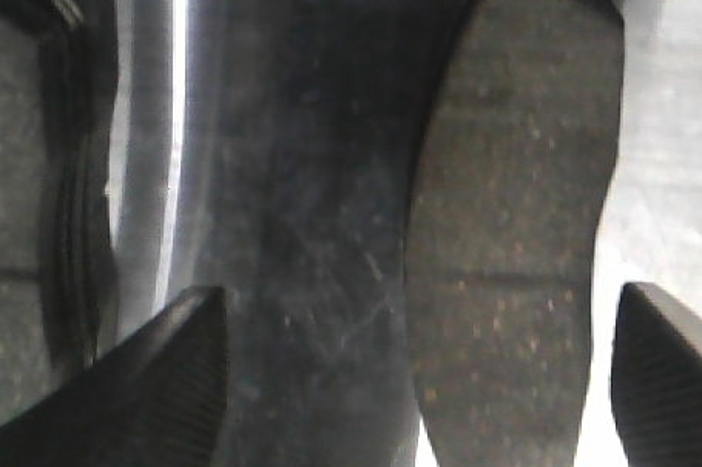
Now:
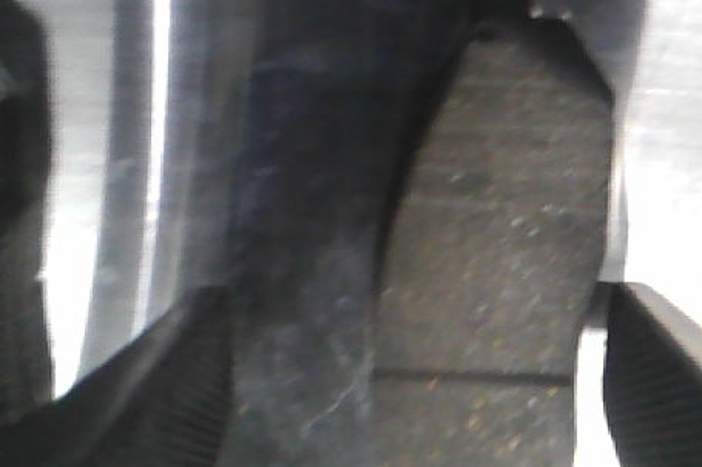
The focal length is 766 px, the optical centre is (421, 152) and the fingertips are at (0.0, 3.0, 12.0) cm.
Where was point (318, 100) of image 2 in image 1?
[357, 26]
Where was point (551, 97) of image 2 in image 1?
[567, 19]
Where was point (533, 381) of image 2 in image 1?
[552, 284]
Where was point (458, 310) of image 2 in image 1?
[484, 216]
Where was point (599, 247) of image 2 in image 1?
[611, 158]
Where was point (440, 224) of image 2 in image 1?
[467, 136]
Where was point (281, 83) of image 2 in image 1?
[325, 12]
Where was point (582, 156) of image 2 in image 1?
[596, 73]
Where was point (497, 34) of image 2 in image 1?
out of view
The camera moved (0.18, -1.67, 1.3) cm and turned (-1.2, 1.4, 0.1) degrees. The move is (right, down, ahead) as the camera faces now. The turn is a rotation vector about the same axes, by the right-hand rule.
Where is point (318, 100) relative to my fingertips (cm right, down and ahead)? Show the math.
Match in image 1: (357, 26)
Lens distortion: small
Without the rotation = (357, 26) rotated by (1.2, -1.4, -0.1) degrees = (338, 9)
Parallax in y = 9 - 100 = -91 px
Pixels from centre = 9 - 152 = -143 px
Depth = (focal length * move down - pixels from centre * move ahead) / parallax = (766 * (-1.67) - (-143) * 1.3) / (-91) = (-1279.22 - (-185.9)) / (-91) = -1093.32 / (-91) = 12.0 cm
Right of the camera = (x - centre x) * depth / focal length = (318 - 421) * 12.0 / 766 = -1.6 cm
Down from the camera = (y - centre y) * depth / focal length = (100 - 152) * 12.0 / 766 = -0.8 cm
From the fingertips = (right, down, depth) - fingertips = (-1.6, -0.8, 12.0) - (0.0, 3.0, 12.0) = (-1.6, -3.8, 0.0) cm
Between the fingers? no
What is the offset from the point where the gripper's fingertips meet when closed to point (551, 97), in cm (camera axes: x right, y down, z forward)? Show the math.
Match in image 1: (567, 19)
Lens distortion: small
Without the rotation = (567, 19) rotated by (1.2, -1.4, -0.1) degrees = (548, 3)
Parallax in y = 3 - 97 = -94 px
Pixels from centre = 3 - 152 = -149 px
Depth = (focal length * move down - pixels from centre * move ahead) / parallax = (766 * (-1.67) - (-149) * 1.3) / (-94) = (-1279.22 - (-193.7)) / (-94) = -1085.52 / (-94) = 11.5 cm
Right of the camera = (x - centre x) * depth / focal length = (551 - 421) * 11.5 / 766 = 2.0 cm
Down from the camera = (y - centre y) * depth / focal length = (97 - 152) * 11.5 / 766 = -0.8 cm
From the fingertips = (right, down, depth) - fingertips = (2.0, -0.8, 11.5) - (0.0, 3.0, 12.0) = (2.0, -3.8, -0.5) cm
Between the fingers? no
